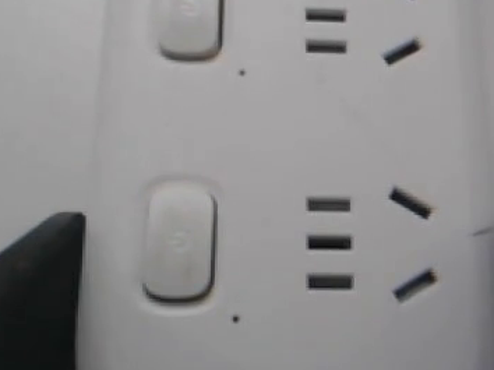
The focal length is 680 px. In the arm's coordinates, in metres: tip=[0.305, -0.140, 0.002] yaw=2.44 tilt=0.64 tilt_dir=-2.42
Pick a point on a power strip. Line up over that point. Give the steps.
Power strip: at (295, 154)
Going straight down, the gripper lands at: (301, 290)
Gap right in the picture ≈ -0.002 m
Gap up in the picture ≈ 0.023 m
Picture right, in the arm's axes = (cos(yaw), sin(yaw)) = (cos(2.44), sin(2.44)) = (-0.764, 0.645)
Picture up, in the arm's axes = (-sin(yaw), cos(yaw)) = (-0.645, -0.764)
Move = gap right · picture right + gap up · picture up = -0.002 · (-0.764, 0.645) + 0.023 · (-0.645, -0.764) = (-0.013, -0.019) m
New position = tip + move = (0.305, -0.140) + (-0.013, -0.019) = (0.292, -0.159) m
Distance to move = √((-0.013)² + (-0.019)²) = 0.023 m
Already lined up (within 0.02 m)? 0.023 ≥ 0.02, so no
